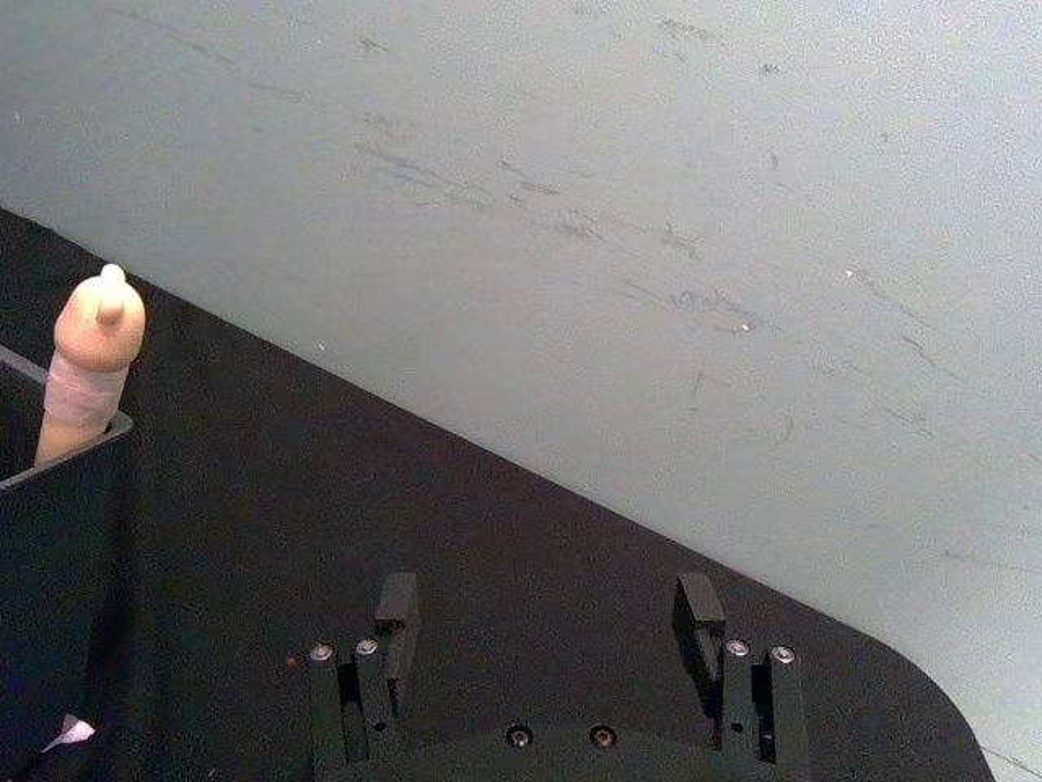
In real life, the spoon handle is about 4.6 cm long.
